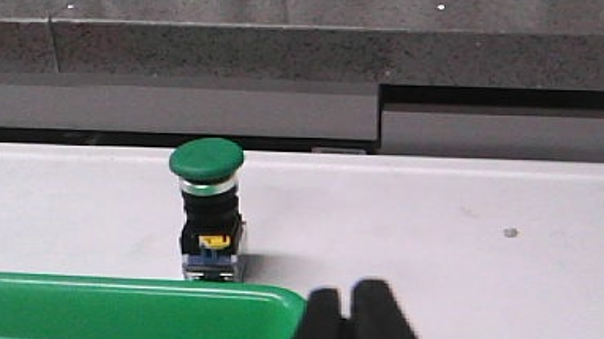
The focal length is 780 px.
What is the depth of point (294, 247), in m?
0.458
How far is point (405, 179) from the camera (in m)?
0.526
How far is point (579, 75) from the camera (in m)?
0.506
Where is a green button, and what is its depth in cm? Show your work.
Position in the image: (204, 160)
Edges: (169, 160), (242, 160)
Apparent size = 242 - 169 = 73 px
Physical size ≈ 3.7 cm
Distance from the camera = focal length · physical size / apparent size = 780 · 3.7 / 73 = 39.5 cm
